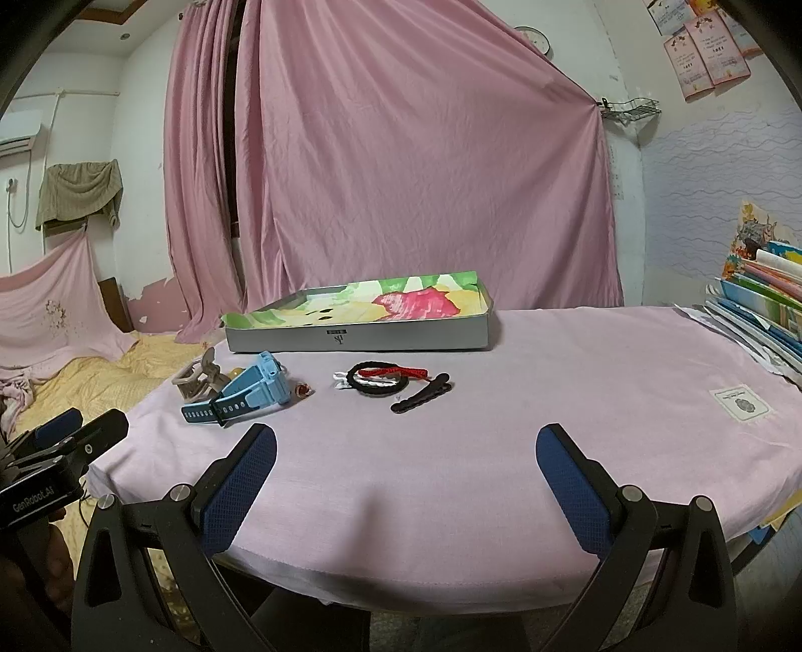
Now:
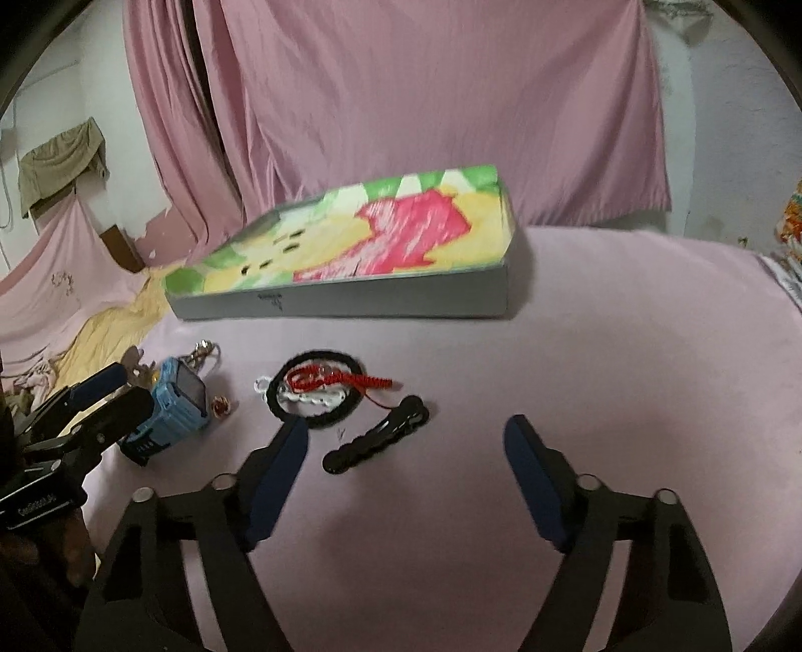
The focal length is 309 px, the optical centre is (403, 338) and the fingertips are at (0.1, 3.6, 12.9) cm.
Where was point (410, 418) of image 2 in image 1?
[442, 386]
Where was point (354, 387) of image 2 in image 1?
[404, 375]
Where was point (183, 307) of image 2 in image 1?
[243, 339]
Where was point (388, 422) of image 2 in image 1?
[429, 388]
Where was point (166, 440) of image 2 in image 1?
[257, 402]
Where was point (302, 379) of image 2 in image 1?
[368, 372]
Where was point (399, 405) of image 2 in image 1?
[435, 379]
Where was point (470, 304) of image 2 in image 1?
[465, 340]
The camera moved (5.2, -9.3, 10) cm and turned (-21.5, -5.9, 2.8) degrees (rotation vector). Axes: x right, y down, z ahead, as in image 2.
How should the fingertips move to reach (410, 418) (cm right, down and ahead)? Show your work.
In image 1: (442, 386)
Lens distortion: small
Without the rotation = (442, 386) rotated by (21.5, 5.9, -2.8) degrees = (475, 265)
Shift in y = 265 - 418 = -153 px
Pixels from centre = 265 - 338 = -73 px
Depth = (focal length * move down - pixels from centre * move ahead) / shift = (309 * (-9.3) - (-73) * 10) / (-153) = (-2873.7 - (-730)) / (-153) = -2143.7 / (-153) = 14.0 cm
Right of the camera = (x - centre x) * depth / focal length = (410 - 403) * 14.0 / 309 = 0.3 cm
Down from the camera = (y - centre y) * depth / focal length = (418 - 338) * 14.0 / 309 = 3.6 cm
Offset = (right, down, depth) - fingertips = (0.3, 3.6, 14.0) - (0.1, 3.6, 12.9) = (0.2, 0.0, 1.1) cm
Would the fingertips close on that exact spot? maybe
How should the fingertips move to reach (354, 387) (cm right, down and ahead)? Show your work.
In image 1: (404, 375)
Lens distortion: small
Without the rotation = (404, 375) rotated by (21.5, 5.9, -2.8) degrees = (436, 256)
Shift in y = 256 - 387 = -131 px
Pixels from centre = 256 - 338 = -82 px
Depth = (focal length * move down - pixels from centre * move ahead) / shift = (309 * (-9.3) - (-82) * 10) / (-131) = (-2873.7 - (-820)) / (-131) = -2053.7 / (-131) = 15.7 cm
Right of the camera = (x - centre x) * depth / focal length = (354 - 403) * 15.7 / 309 = -2.5 cm
Down from the camera = (y - centre y) * depth / focal length = (387 - 338) * 15.7 / 309 = 2.5 cm
Offset = (right, down, depth) - fingertips = (-2.5, 2.5, 15.7) - (0.1, 3.6, 12.9) = (-2.6, -1.1, 2.8) cm
Would the fingertips close on that exact spot? no
